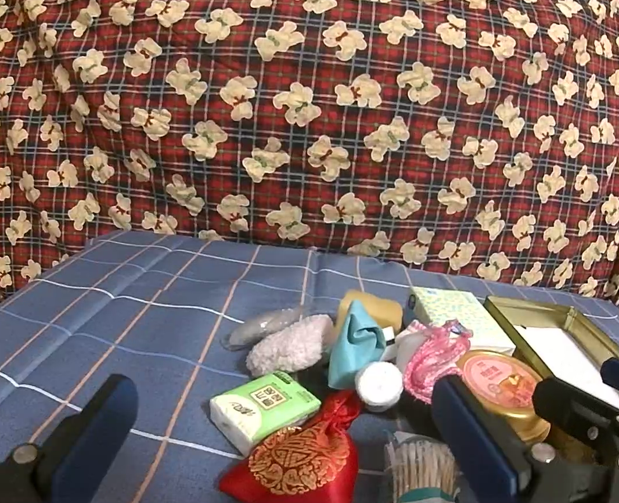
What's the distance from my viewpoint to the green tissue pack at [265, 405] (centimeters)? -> 23.0 centimeters
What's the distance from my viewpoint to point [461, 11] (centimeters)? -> 49.7 centimeters
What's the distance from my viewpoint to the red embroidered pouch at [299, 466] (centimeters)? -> 17.2 centimeters
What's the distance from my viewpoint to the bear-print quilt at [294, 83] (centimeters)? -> 52.9 centimeters
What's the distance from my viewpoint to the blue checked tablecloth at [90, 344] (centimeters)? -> 28.6 centimeters
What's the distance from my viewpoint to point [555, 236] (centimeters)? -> 63.8 centimeters
